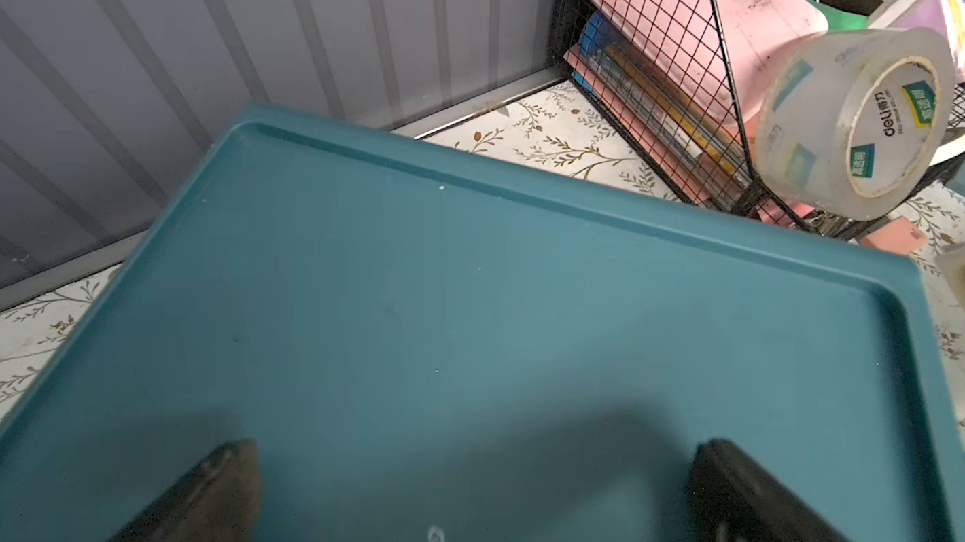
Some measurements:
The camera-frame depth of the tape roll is 26 centimeters.
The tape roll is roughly 12 centimeters across.
